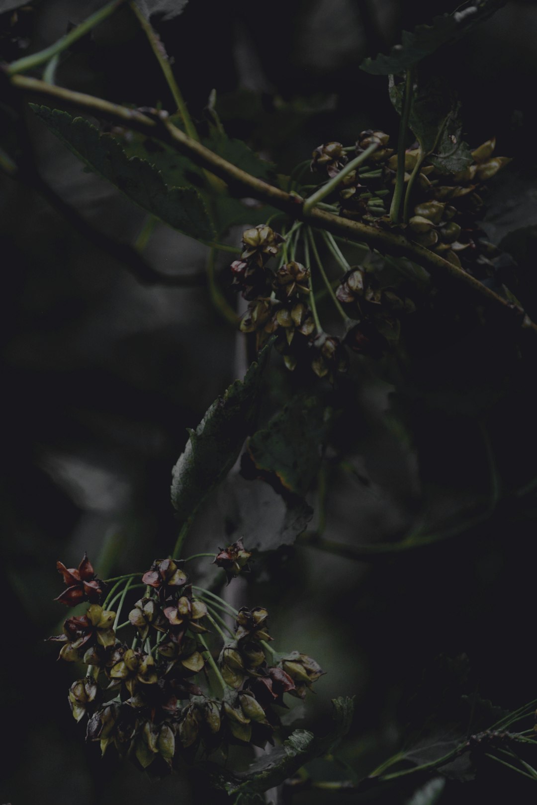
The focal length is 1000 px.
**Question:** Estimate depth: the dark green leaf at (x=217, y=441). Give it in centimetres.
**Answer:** approximately 19.0 cm

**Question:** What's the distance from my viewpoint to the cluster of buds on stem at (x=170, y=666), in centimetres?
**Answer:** approximately 17.9 cm

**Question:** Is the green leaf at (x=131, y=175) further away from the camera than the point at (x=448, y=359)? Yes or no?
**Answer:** no

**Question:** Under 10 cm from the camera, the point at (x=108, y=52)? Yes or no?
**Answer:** no

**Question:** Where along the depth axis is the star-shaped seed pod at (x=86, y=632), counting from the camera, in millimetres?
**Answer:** approximately 180 mm

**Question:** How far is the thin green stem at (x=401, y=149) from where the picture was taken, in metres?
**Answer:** approximately 0.174 m

